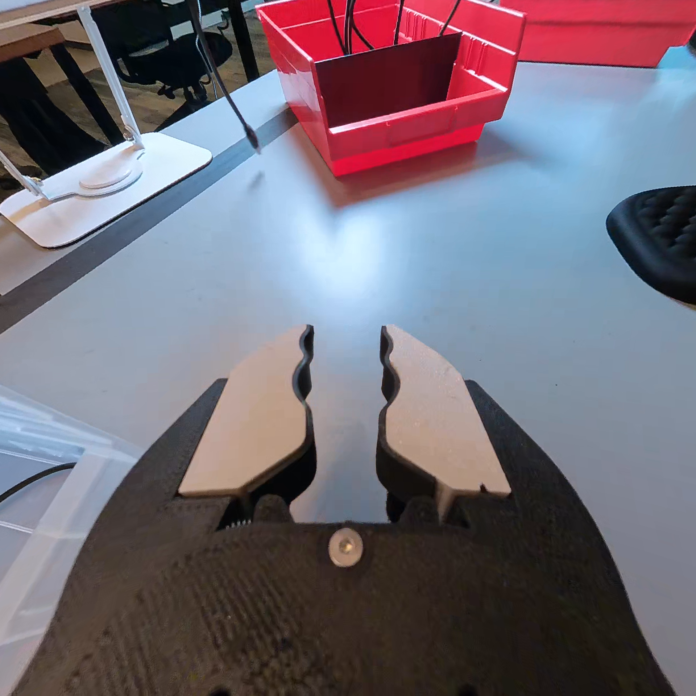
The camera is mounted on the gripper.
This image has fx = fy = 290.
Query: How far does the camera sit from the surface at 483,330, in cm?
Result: 21.4 cm from the camera.
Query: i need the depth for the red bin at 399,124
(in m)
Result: 0.296 m, roughly.
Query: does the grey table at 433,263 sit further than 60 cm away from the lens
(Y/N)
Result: N.
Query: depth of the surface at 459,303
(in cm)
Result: Close to 22.9 cm.
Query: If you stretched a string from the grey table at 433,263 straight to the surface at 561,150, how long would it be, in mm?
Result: About 242 mm, straight-line.
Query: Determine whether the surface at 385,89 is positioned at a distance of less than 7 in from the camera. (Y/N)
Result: N.
